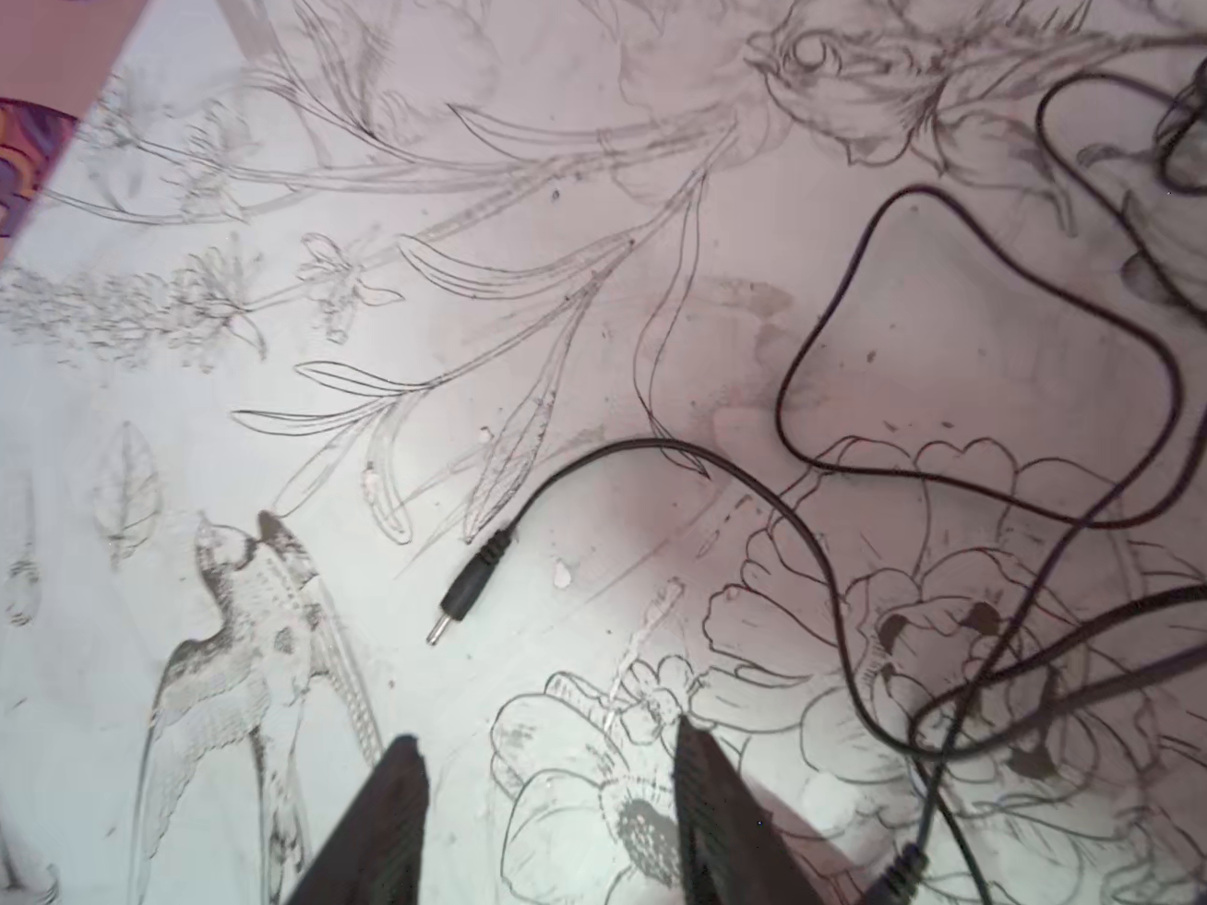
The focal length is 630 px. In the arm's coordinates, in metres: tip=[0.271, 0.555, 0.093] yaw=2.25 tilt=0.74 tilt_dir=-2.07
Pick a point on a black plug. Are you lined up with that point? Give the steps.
Black plug: at (463, 593)
Going straight down, the gripper lands at: (635, 679)
Error right in the picture ≈ -0.046 m
Error up in the picture ≈ 0.021 m
Picture right, in the arm's axes = (cos(yaw), sin(yaw)) = (cos(2.25), sin(2.25)) = (-0.628, 0.778)
Picture up, in the arm's axes = (-sin(yaw), cos(yaw)) = (-0.778, -0.628)
Move = error right × picture right + error up × picture up = -0.046 × (-0.628, 0.778) + 0.021 × (-0.778, -0.628) = (0.013, -0.049) m
Goal = tip + move = (0.271, 0.555) + (0.013, -0.049) = (0.284, 0.506) m
Distance to move = √(0.013² + (-0.049)²) = 0.051 m
Lined up (within 0.02 m)? 0.051 ≥ 0.02, so no
